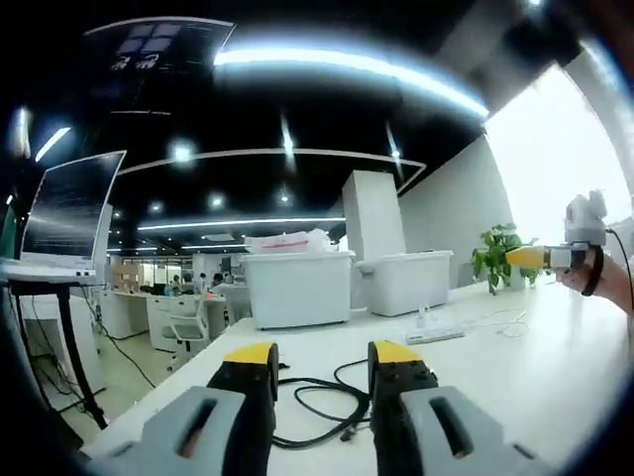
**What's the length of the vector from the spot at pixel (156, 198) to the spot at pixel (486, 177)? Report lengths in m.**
6.239

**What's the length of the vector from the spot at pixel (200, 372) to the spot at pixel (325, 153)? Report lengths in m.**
3.027

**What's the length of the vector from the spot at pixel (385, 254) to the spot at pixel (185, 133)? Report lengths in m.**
3.440

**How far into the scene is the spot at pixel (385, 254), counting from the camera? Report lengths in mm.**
2973

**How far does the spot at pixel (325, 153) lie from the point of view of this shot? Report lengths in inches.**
113.5

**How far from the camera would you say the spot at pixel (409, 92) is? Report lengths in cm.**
186.1

